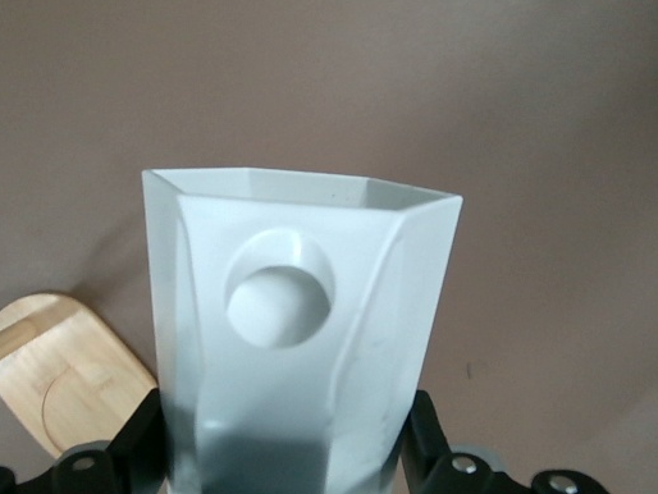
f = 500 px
1. how far between the surface at column 421, row 351 and the surface at column 144, row 54
19.3 in
2. Could you check which is nearer to the camera, the surface at column 421, row 351 or the surface at column 202, row 160?
The surface at column 421, row 351
3. Find the distance between the surface at column 392, row 99 and the camera.
21.4 in
4. What distance separates the surface at column 233, row 462 from the camera?
4.4 in
5. Depth to the surface at column 464, row 24, please.
21.4 in
6. Tell me how far it is between the surface at column 202, row 160 and the surface at column 464, row 24.
12.7 in
7. In three-dimensional space, how far apart are the surface at column 233, row 462 and the surface at column 392, row 99?
19.3 in
8. What is the distance between the camera and the surface at column 144, row 54?
20.0 in
